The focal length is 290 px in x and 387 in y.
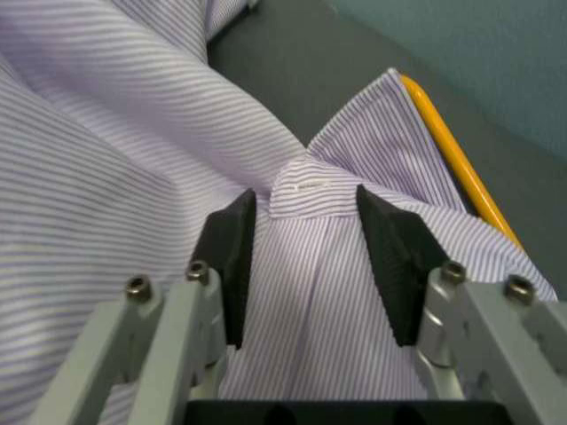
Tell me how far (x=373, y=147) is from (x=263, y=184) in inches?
2.40

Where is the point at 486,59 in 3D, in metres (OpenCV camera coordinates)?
(0.208, -0.117, 0.294)

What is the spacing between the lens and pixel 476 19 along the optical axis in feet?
0.927

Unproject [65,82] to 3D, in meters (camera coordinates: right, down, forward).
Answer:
(-0.111, -0.050, 0.144)

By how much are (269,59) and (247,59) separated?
0.018 m

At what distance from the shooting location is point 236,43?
0.755ft

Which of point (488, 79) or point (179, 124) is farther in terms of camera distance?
point (488, 79)

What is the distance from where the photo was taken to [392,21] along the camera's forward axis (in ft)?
1.032

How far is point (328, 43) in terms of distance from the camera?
0.882 feet

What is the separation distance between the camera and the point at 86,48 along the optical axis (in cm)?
13.7

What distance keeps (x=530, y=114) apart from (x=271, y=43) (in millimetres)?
275

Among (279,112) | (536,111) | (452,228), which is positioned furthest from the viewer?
(536,111)

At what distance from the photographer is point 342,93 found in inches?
9.19

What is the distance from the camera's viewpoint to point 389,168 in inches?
6.09

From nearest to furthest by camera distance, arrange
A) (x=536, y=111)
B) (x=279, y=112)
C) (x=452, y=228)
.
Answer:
(x=452, y=228)
(x=279, y=112)
(x=536, y=111)

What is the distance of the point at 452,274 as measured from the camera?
8.5 centimetres

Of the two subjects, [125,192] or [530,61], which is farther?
[530,61]

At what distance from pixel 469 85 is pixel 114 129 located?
1.115 ft

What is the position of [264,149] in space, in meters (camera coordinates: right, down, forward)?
(-0.010, -0.026, 0.156)

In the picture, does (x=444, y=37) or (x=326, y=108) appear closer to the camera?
(x=326, y=108)

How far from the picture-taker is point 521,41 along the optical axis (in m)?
0.275

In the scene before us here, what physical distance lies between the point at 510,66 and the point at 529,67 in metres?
0.015
